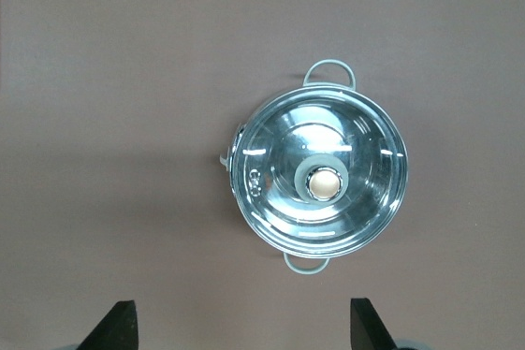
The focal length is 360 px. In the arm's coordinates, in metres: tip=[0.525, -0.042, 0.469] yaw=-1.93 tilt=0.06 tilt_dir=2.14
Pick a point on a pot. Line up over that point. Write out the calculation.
Pot: at (320, 180)
Spot straight below the gripper: (268, 168)
Offset right in the picture: about 0.068 m
Offset up in the picture: about 0.004 m
Picture right, in the arm's axes = (cos(yaw), sin(yaw)) = (cos(-1.93), sin(-1.93)) = (-0.352, -0.936)
Picture up, in the arm's axes = (-sin(yaw), cos(yaw)) = (0.936, -0.352)
Move = offset right * picture right + offset up * picture up = 0.068 * (-0.352, -0.936) + 0.004 * (0.936, -0.352) = (-0.020, -0.065) m
New position = tip + move = (0.525, -0.042) + (-0.020, -0.065) = (0.505, -0.107) m
Length of the move = sqrt((-0.020)^2 + (-0.065)^2) = 0.068 m
Lined up already (within 0.02 m)? 0.068 >= 0.02, so no
